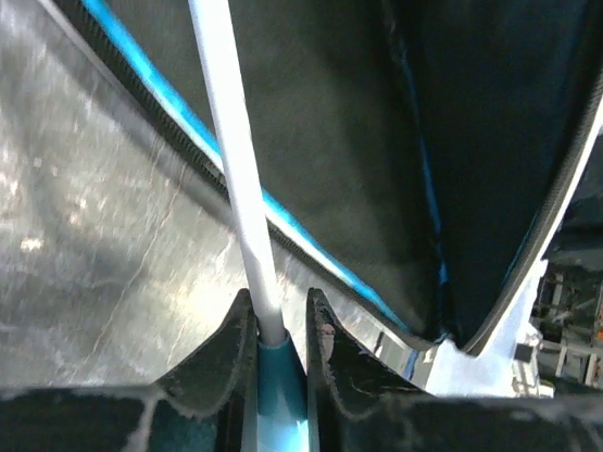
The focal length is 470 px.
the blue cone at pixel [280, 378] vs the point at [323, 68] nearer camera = blue cone at pixel [280, 378]
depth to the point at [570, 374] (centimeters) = 406.2
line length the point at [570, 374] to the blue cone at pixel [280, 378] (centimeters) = 475.5
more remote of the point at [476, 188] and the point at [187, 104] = point at [476, 188]
